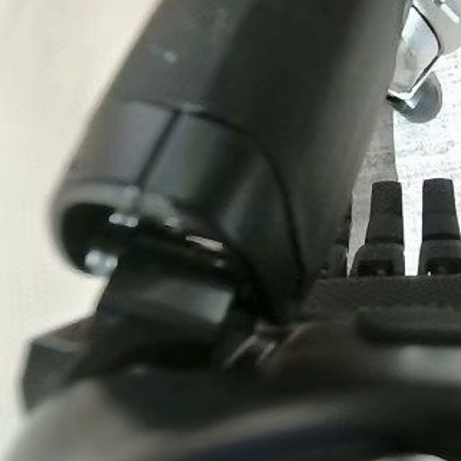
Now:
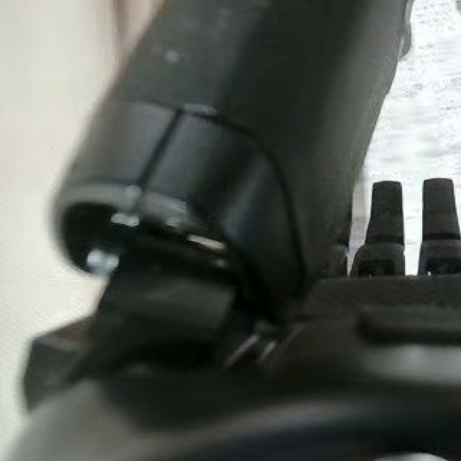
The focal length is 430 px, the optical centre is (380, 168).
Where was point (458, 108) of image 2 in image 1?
out of view
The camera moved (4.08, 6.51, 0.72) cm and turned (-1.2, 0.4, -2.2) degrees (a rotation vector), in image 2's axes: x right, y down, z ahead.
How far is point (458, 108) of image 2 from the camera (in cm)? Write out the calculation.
Match in image 1: out of view, so can't triangulate
Estimated depth ≈ 54.6 cm
